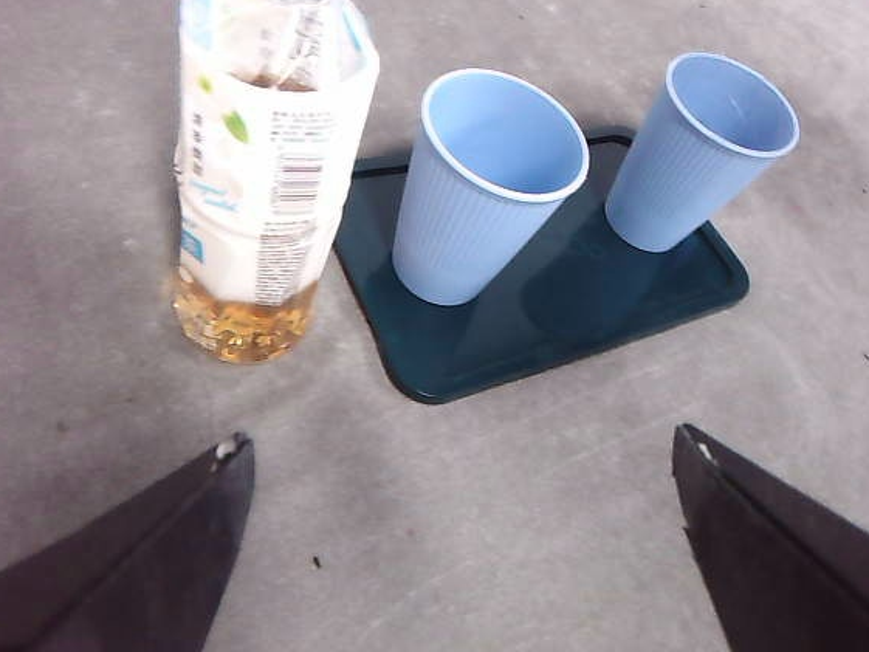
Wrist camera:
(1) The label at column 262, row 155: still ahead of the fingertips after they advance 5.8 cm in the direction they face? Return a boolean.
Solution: true
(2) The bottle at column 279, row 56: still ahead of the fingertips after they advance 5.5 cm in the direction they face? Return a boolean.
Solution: true
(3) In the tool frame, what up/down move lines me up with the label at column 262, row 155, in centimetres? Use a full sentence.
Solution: In gripper coordinates, the vertical correction needed to align with the label at column 262, row 155 is 3.0 cm up.
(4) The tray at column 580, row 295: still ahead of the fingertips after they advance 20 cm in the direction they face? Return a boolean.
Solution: true
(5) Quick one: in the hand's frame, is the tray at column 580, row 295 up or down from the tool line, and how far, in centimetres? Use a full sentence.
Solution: The TCP, moving up or down in the end effector's frame to center on the tray at column 580, row 295, needs to go 8.5 cm down.
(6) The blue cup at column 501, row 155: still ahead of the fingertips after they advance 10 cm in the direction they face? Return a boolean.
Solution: true
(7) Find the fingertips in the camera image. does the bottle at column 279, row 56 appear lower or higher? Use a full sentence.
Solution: In the camera image, the bottle at column 279, row 56 appears higher than the fingertips.
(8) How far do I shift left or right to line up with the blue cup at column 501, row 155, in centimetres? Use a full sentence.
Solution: Compared with the fingertips, the blue cup at column 501, row 155 sits off to the side by 1.8 cm to the right.
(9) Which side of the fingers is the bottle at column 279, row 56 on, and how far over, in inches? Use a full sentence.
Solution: To line the gripper up with the bottle at column 279, row 56, it needs to move 2.2 in to the left.
